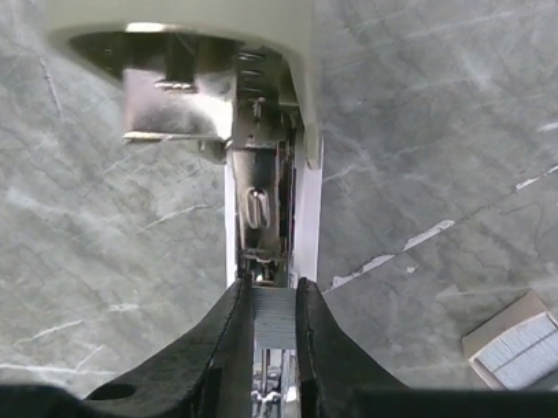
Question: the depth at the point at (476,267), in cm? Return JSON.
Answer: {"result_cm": 17.7}

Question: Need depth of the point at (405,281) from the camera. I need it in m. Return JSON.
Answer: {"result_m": 0.182}

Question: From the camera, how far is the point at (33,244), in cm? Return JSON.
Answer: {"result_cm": 19.2}

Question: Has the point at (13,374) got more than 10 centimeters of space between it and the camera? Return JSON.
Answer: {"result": true}

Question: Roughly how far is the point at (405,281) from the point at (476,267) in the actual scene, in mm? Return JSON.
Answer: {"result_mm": 24}

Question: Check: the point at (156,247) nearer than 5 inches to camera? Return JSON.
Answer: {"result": false}

